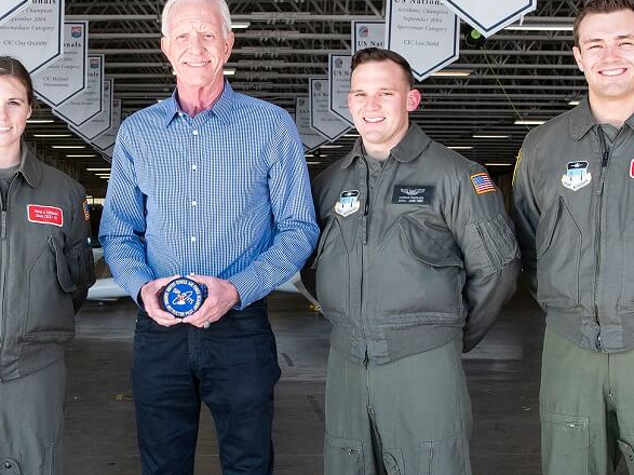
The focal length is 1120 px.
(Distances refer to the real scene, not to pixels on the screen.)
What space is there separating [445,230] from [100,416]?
544 centimetres

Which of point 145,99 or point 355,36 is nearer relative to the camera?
point 355,36

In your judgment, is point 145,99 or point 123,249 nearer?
point 123,249

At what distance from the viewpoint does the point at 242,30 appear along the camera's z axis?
2472 cm

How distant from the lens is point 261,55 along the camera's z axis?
2966 centimetres

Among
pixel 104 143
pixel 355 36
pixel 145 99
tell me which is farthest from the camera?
pixel 145 99

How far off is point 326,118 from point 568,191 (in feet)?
71.2

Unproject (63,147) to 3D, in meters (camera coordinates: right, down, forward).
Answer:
(-12.22, -4.35, 53.13)

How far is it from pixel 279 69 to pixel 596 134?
28.9m

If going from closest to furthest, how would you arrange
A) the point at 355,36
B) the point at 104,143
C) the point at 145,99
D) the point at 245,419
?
1. the point at 245,419
2. the point at 355,36
3. the point at 104,143
4. the point at 145,99

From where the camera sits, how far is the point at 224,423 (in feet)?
9.78

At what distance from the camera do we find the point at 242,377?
2.93 metres

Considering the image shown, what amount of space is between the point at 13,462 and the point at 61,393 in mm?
228

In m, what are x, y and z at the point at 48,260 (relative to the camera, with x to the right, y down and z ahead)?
(-0.73, 0.06, 3.00)

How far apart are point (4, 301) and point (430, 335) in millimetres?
1122

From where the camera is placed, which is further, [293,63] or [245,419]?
[293,63]

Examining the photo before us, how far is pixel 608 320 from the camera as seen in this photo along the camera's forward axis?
9.68 ft

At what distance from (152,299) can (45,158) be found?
5004 centimetres

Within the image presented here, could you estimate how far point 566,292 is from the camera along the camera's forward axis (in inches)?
119

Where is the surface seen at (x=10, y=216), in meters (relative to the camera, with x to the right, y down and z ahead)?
(-0.83, -0.06, 2.97)

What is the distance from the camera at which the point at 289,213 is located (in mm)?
3070

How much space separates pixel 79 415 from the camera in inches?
316

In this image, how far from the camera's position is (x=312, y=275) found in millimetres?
3601
